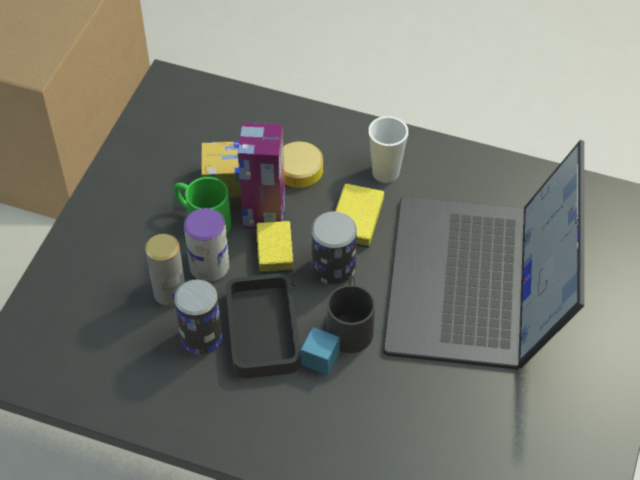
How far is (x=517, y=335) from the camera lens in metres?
2.01

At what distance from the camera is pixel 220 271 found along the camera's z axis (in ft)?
6.82

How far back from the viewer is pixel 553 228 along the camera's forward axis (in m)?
2.01

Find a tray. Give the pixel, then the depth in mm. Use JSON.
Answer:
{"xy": [263, 326], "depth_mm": 2036}

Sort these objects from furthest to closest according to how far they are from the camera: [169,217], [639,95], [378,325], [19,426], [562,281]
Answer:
[639,95] > [19,426] > [169,217] > [378,325] > [562,281]

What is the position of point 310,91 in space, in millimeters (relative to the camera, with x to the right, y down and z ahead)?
(-27, -429, 3619)

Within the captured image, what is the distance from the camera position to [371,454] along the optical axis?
74.78 inches

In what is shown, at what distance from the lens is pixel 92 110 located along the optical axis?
3220 mm

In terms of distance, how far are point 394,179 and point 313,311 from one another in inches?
12.33

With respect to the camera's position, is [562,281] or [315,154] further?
[315,154]

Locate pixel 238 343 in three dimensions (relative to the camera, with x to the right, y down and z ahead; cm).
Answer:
(-13.1, 16.6, 201.6)

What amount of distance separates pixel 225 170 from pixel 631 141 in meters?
1.70

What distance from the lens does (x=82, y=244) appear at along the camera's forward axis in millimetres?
2141

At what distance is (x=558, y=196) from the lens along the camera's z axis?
6.671 ft

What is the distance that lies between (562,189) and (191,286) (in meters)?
0.62

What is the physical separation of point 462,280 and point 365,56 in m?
1.74

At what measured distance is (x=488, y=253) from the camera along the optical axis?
211.2 cm

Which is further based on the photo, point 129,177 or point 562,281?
point 129,177
